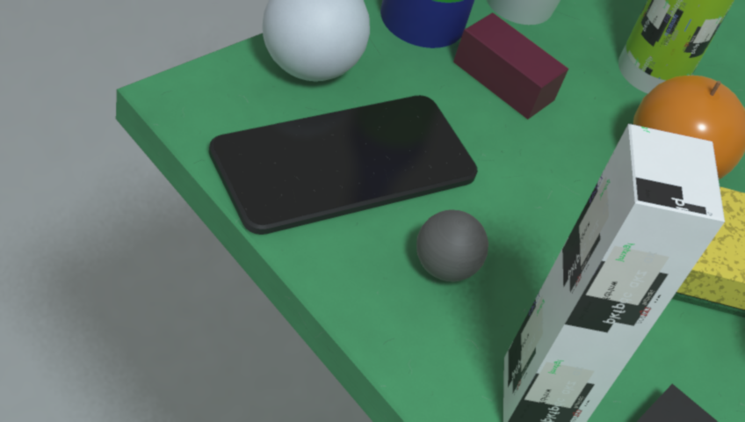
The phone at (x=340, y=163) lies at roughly 656 mm from the camera.
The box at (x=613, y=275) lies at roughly 468 mm from the camera.
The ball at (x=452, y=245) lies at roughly 597 mm from the camera.
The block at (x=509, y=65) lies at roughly 711 mm from the camera.
